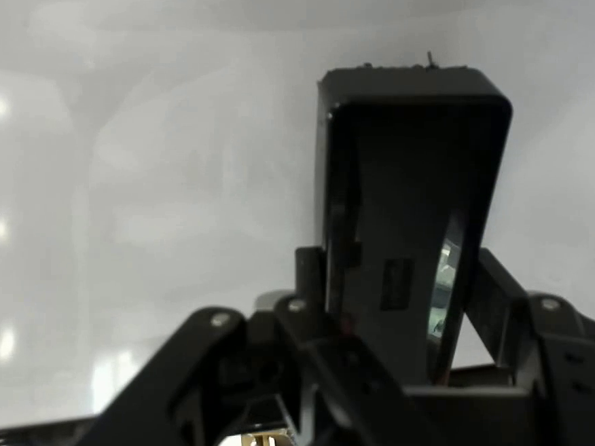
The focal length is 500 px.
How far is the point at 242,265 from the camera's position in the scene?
21.3 cm

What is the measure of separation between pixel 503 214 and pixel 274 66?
13.0cm

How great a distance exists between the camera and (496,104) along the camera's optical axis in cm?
12.9

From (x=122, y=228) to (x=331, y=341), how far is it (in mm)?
118

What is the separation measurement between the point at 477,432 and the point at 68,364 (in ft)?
0.60

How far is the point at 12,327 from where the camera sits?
7.83 inches

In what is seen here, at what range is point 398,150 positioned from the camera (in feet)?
0.44

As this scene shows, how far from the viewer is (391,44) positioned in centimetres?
18.3

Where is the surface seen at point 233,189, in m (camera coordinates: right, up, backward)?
(-0.025, 0.013, -0.195)

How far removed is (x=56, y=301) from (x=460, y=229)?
155 millimetres

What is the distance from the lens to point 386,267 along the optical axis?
0.15m

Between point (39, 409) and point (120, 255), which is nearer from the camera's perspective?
point (120, 255)

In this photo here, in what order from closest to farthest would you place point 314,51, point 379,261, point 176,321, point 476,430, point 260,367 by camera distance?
point 476,430, point 260,367, point 379,261, point 314,51, point 176,321

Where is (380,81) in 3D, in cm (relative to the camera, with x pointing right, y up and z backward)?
(2.3, 3.9, -13.7)

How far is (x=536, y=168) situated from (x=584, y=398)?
0.16 meters

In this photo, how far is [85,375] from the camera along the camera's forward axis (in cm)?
21.8

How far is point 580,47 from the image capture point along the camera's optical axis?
0.667ft

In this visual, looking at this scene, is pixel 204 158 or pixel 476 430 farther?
pixel 204 158

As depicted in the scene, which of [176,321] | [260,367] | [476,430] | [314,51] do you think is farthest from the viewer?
[176,321]

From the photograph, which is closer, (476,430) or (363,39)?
(476,430)

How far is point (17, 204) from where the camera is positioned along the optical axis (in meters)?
0.18

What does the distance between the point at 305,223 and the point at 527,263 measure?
0.12 metres

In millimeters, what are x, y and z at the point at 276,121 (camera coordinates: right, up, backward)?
(-8, 38, -187)
